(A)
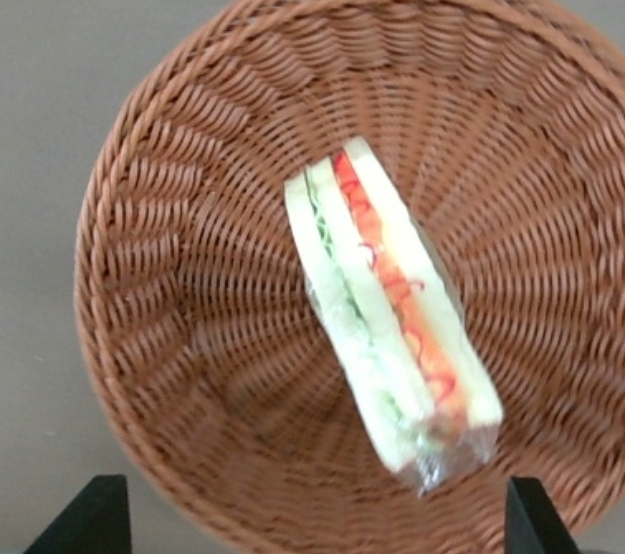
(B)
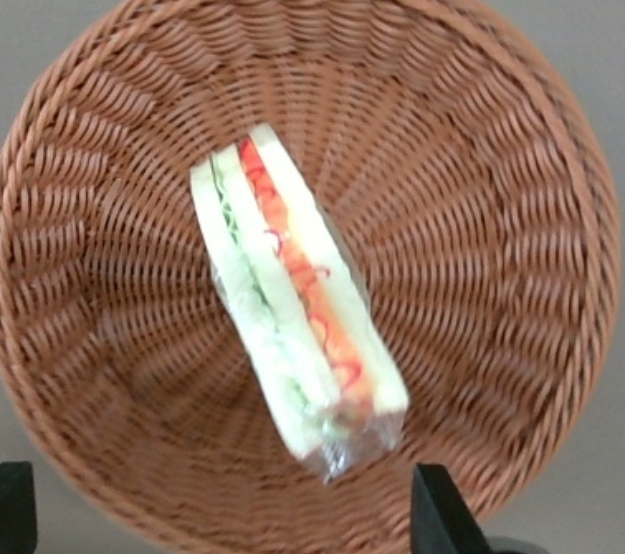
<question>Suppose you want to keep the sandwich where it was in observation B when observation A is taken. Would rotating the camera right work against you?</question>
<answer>no</answer>
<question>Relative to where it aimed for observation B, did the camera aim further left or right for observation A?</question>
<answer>left</answer>
